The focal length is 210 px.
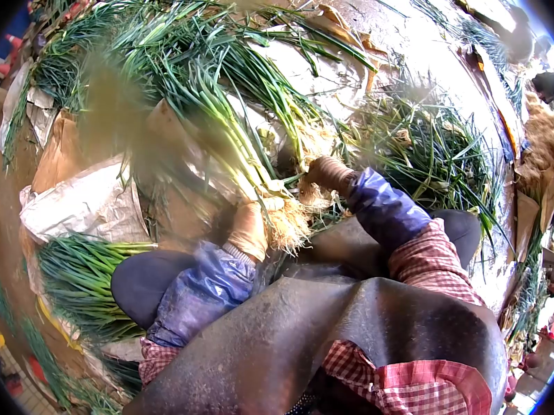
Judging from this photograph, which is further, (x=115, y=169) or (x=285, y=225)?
(x=115, y=169)

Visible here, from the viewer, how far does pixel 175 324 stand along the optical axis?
0.246 meters

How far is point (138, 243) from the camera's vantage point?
62.9 cm

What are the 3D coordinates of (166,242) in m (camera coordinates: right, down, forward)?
(-0.392, 0.122, 0.674)

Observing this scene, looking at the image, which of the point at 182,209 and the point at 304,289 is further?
the point at 182,209

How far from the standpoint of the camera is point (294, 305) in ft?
0.772

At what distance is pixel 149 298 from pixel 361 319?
1.063 feet

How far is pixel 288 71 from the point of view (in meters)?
0.636

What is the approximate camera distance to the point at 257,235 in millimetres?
341

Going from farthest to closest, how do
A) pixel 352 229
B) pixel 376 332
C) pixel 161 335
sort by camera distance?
pixel 352 229
pixel 161 335
pixel 376 332

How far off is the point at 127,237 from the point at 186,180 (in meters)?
0.328

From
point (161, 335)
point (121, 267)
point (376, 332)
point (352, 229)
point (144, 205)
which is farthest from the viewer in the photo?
point (144, 205)

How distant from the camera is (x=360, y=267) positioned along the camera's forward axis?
39.7 cm

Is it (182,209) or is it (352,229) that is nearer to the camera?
(352,229)

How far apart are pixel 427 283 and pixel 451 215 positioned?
27.5 cm

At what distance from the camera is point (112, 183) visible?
0.582 m

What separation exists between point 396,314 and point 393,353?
0.047m

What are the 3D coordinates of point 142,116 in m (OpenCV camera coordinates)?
(-0.493, -0.338, 0.615)

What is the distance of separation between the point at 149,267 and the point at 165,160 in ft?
1.525

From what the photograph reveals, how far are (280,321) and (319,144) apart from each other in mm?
492

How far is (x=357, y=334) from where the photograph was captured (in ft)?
0.486

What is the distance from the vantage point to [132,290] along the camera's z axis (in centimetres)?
28.7

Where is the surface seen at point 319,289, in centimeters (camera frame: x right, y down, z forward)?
(5.8, 11.1, 26.7)
